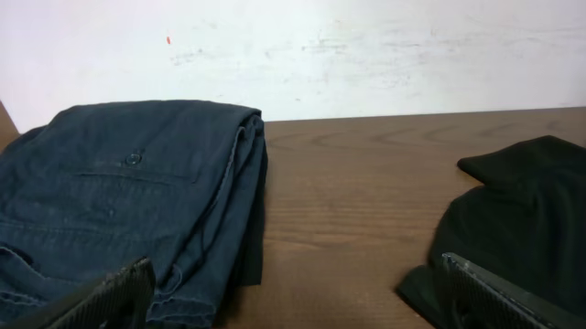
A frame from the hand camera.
is the dark fabric at 133,179 left of the jaws
Options: Yes | No
Yes
Approach-axis distance from fingertips to the dark fabric at 133,179, please.
Options: 352 millimetres | 76 millimetres | 163 millimetres | 35 millimetres
163 millimetres
